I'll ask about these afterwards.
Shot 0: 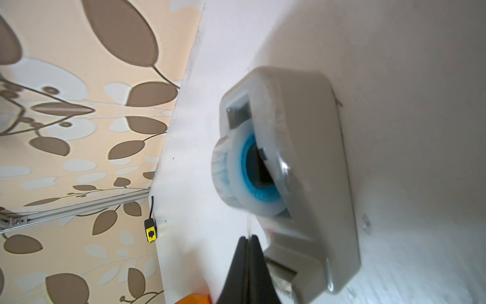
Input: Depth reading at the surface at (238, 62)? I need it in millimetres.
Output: ~167 mm.
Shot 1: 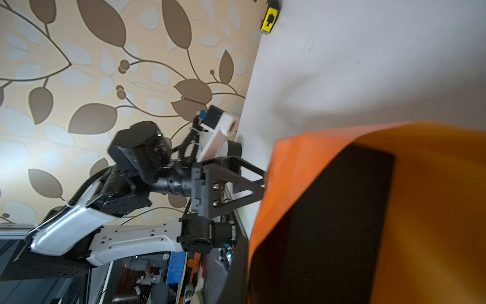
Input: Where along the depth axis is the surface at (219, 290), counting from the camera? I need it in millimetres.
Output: ~526 mm.
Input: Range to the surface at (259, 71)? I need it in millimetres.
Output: ~531 mm.
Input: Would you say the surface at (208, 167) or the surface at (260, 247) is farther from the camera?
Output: The surface at (208, 167).
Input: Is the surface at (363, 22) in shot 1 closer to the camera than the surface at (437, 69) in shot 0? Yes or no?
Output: No.
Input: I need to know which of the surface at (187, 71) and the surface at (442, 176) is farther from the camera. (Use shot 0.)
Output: The surface at (187, 71).
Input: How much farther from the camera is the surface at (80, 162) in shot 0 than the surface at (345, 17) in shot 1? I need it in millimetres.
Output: 202 mm.
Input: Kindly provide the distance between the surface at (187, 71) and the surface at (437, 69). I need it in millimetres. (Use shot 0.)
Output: ~282 mm.
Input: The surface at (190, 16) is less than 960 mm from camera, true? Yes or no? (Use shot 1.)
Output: Yes.
